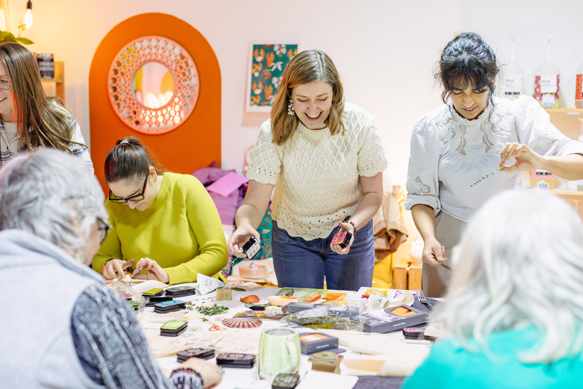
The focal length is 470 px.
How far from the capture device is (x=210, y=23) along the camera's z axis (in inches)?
162

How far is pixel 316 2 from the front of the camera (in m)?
3.89

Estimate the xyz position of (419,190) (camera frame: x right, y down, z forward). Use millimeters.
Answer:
(529, -18, 1960)

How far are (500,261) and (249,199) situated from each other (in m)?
1.42

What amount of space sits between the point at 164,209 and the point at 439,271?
48.8 inches

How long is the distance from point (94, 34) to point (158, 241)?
118 inches

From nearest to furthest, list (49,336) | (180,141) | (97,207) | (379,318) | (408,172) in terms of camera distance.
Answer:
(49,336)
(97,207)
(379,318)
(408,172)
(180,141)

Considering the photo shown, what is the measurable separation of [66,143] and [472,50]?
64.4 inches

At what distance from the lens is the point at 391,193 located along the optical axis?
3.74m

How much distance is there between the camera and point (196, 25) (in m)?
4.13

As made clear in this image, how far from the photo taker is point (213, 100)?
13.6ft

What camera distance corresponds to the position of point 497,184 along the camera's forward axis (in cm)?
183

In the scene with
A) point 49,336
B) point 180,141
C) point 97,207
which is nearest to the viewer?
point 49,336

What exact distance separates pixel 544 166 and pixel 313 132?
88cm

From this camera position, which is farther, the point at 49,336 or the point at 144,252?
the point at 144,252

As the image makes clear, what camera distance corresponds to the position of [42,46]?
14.6 ft

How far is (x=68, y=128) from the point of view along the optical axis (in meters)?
2.03

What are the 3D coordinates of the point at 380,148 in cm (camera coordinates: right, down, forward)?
(38, -20, 203)

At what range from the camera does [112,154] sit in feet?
6.72

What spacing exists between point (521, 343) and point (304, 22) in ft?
11.9

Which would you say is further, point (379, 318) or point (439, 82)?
point (439, 82)

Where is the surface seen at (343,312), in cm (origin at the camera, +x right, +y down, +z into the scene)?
(16, 37, 148)

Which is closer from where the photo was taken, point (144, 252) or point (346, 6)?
point (144, 252)
